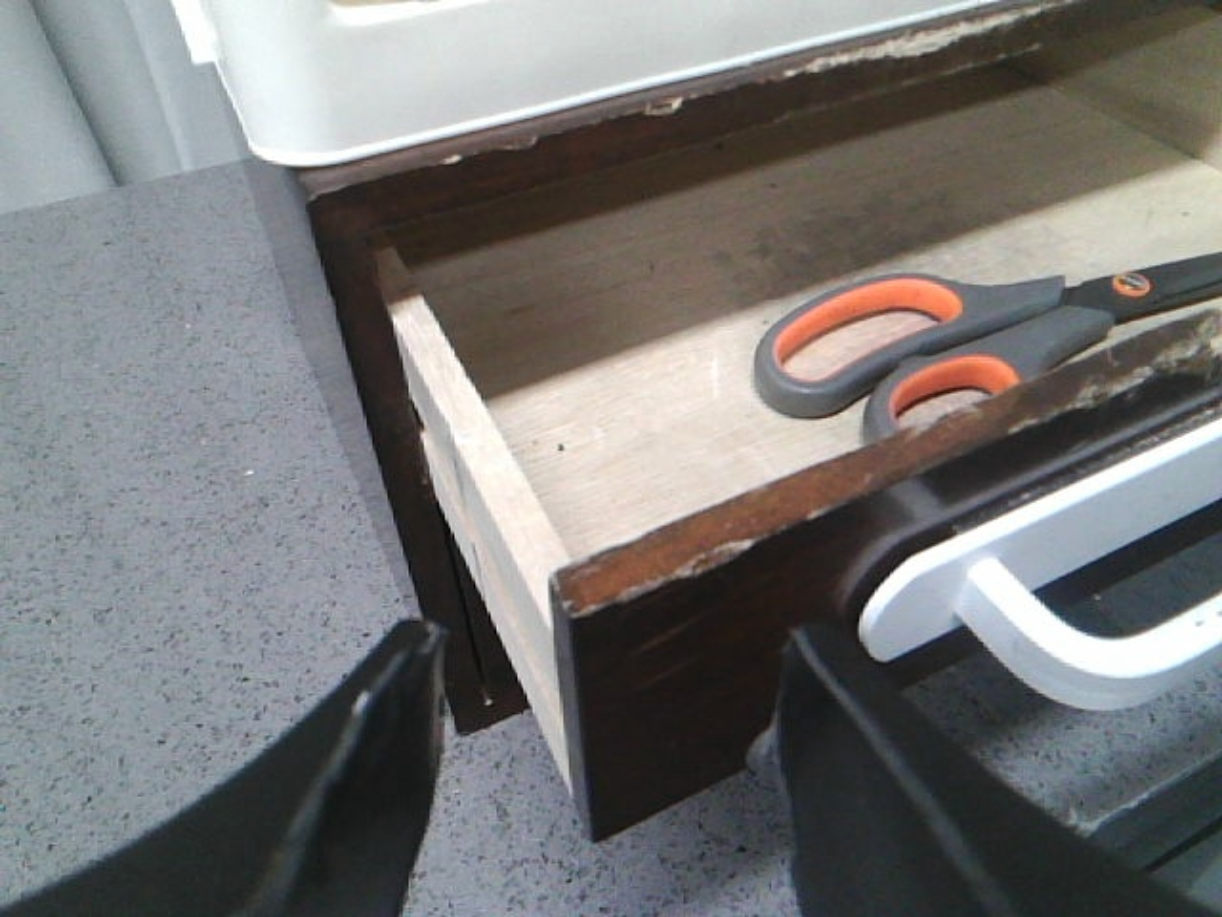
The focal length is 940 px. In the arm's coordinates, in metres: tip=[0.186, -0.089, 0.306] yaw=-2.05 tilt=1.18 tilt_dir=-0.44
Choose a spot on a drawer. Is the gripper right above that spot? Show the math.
Drawer: at (657, 650)
Spot straight below the gripper: below the image
Gap right in the image ≈ 0.006 m
Gap up in the image ≈ 0.022 m
Image right, in the arm's axes = (cos(yaw), sin(yaw)) = (cos(-2.05), sin(-2.05)) = (-0.461, -0.887)
Image up, in the arm's axes = (-sin(yaw), cos(yaw)) = (0.887, -0.461)
Move = gap right × image right + gap up × image up = 0.006 × (-0.461, -0.887) + 0.022 × (0.887, -0.461) = (0.017, -0.015) m
Goal = tip + move = (0.186, -0.089) + (0.017, -0.015) = (0.203, -0.104) m
Length of the move = √(0.017² + (-0.015)²) = 0.023 m
Lined up (within 0.02 m)? 0.023 ≥ 0.02, so no
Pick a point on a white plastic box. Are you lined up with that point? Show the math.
White plastic box: at (575, 56)
Spot straight below the gripper: below the image
Gap right in the image ≈ -0.007 m
Gap up in the image ≈ 0.143 m
Image right, in the arm's axes = (cos(yaw), sin(yaw)) = (cos(-2.05), sin(-2.05)) = (-0.461, -0.887)
Image up, in the arm's axes = (-sin(yaw), cos(yaw)) = (0.887, -0.461)
Move = gap right × image right + gap up × image up = -0.007 × (-0.461, -0.887) + 0.143 × (0.887, -0.461) = (0.130, -0.060) m
Goal = tip + move = (0.186, -0.089) + (0.130, -0.060) = (0.316, -0.149) m
Length of the move = √(0.130² + (-0.060)²) = 0.143 m
Lined up (within 0.02 m)? 0.143 ≥ 0.02, so no
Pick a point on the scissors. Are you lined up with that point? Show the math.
Scissors: at (917, 344)
Spot straight below the gripper: below the image
Gap right in the image ≈ 0.086 m
Gap up in the image ≈ 0.155 m
Image right, in the arm's axes = (cos(yaw), sin(yaw)) = (cos(-2.05), sin(-2.05)) = (-0.461, -0.887)
Image up, in the arm's axes = (-sin(yaw), cos(yaw)) = (0.887, -0.461)
Move = gap right × image right + gap up × image up = 0.086 × (-0.461, -0.887) + 0.155 × (0.887, -0.461) = (0.098, -0.148) m
Goal = tip + move = (0.186, -0.089) + (0.098, -0.148) = (0.284, -0.237) m
Length of the move = √(0.098² + (-0.148)²) = 0.178 m
Lined up (within 0.02 m)? 0.178 ≥ 0.02, so no
